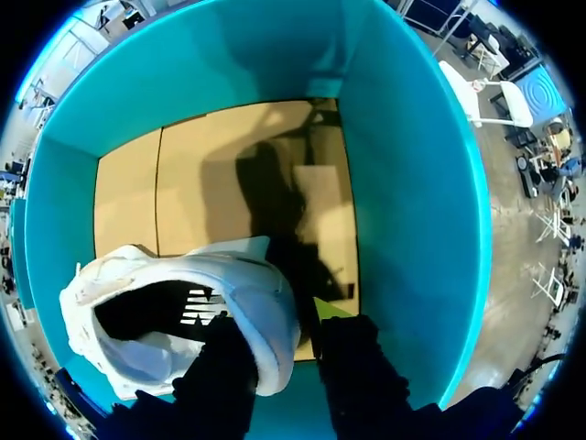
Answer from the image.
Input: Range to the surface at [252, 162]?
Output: 17.8 cm.
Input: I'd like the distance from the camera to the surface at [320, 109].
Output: 18.1 cm.
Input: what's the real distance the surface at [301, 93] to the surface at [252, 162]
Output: 9.2 cm.
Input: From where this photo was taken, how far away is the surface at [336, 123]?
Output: 18.0 cm.
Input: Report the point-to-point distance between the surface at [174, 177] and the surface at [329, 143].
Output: 16.6 cm.
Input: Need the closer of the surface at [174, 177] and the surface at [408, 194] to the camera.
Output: The surface at [408, 194].
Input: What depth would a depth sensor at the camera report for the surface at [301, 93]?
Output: 17.0 cm.
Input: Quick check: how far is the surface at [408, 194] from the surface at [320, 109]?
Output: 14.4 cm.
